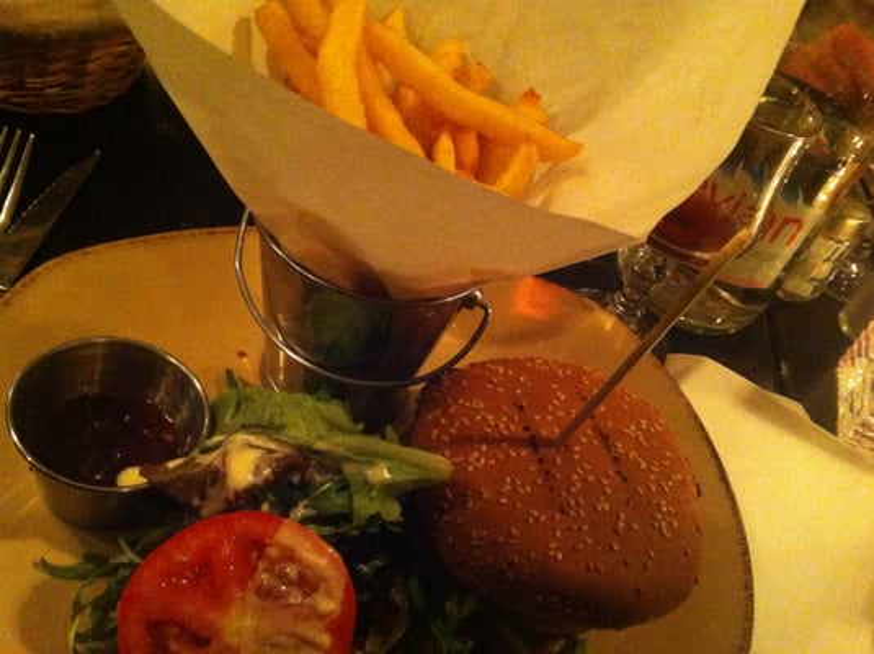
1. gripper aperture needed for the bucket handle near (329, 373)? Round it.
0.09 meters
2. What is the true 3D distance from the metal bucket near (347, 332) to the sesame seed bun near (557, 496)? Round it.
0.10 meters
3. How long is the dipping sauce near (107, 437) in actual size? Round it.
0.05 meters
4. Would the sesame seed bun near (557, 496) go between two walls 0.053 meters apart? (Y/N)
N
